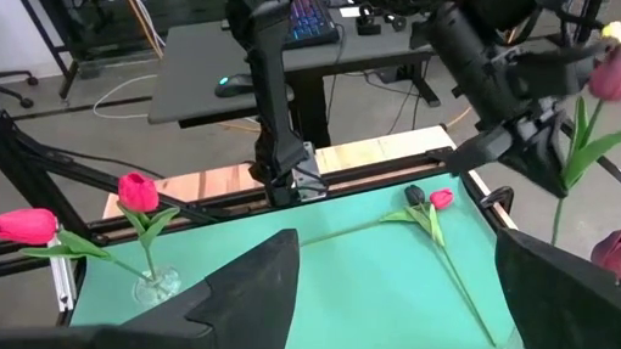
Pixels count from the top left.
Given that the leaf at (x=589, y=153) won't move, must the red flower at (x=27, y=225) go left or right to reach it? right
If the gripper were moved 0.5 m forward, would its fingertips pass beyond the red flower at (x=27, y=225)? yes
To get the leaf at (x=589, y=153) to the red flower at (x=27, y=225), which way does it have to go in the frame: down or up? down
